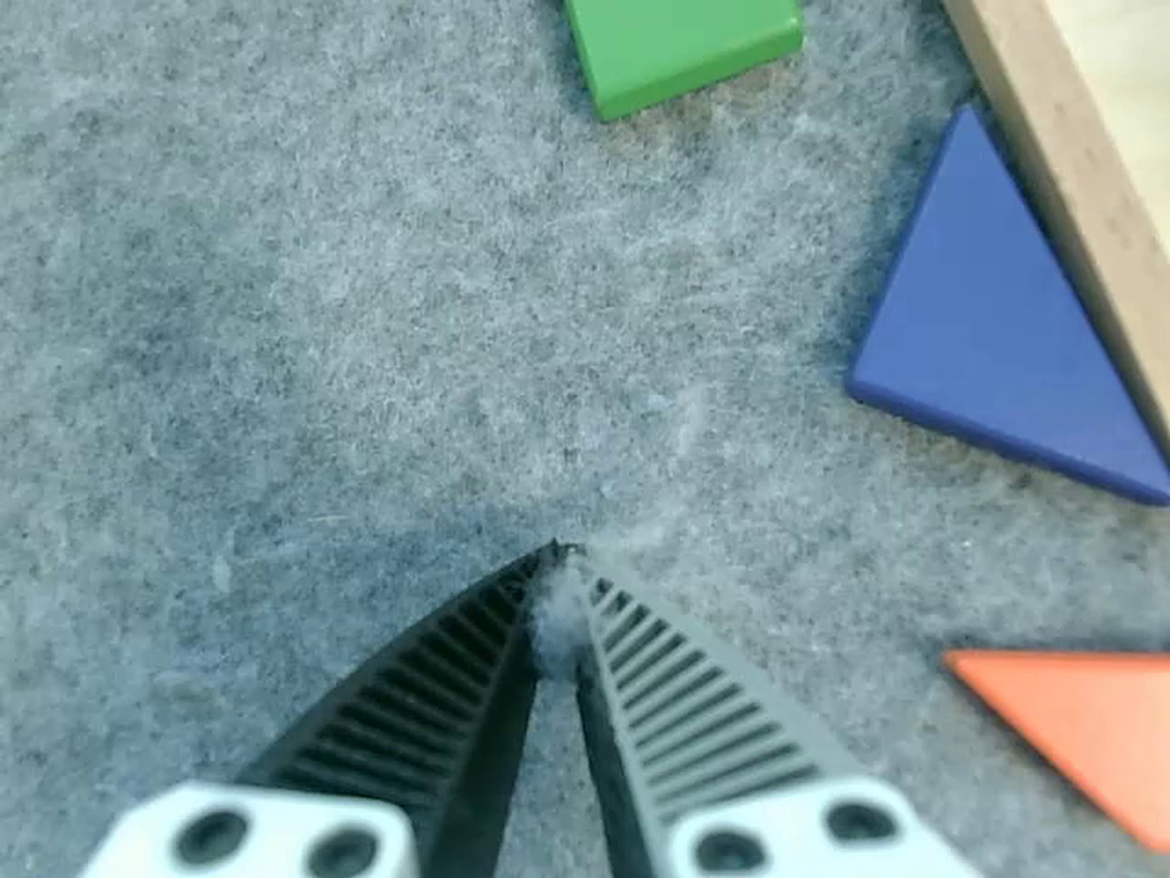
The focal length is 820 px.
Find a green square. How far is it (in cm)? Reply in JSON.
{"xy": [648, 50], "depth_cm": 13.2}
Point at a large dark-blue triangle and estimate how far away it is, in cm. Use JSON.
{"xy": [984, 352], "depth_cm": 11.8}
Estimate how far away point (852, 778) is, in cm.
7.6
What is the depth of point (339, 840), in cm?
7.2
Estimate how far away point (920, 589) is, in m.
0.125
